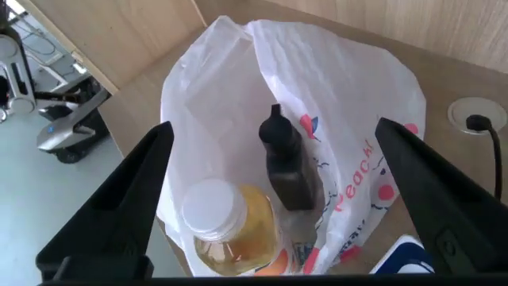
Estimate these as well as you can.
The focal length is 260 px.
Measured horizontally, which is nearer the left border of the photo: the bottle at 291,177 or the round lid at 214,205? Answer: The round lid.
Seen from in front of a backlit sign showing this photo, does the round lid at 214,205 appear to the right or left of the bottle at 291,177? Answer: Left.
